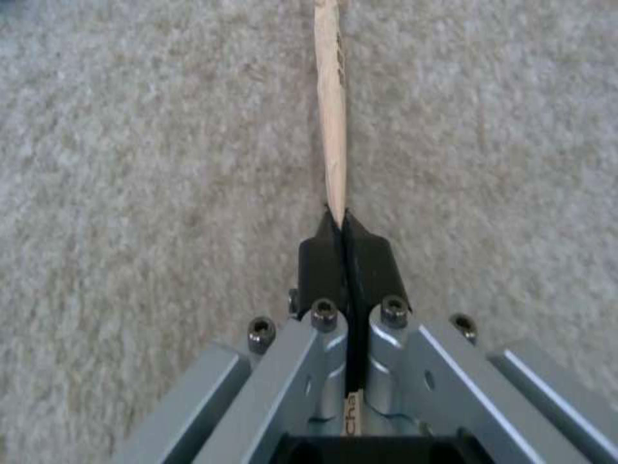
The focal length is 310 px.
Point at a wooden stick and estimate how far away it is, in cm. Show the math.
Pixel: (329, 50)
Edges: (320, 114), (345, 113)
Span in the image = sqrt((345 - 320)**2 + (114 - 113)**2) = 25 px
Real span ~ 1.1 cm
Depth = focal length * real span / span in the image = 310 * 1.1 / 25 = 13.6 cm
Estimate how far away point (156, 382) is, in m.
0.12
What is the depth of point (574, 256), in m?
0.12
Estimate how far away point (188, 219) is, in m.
0.13
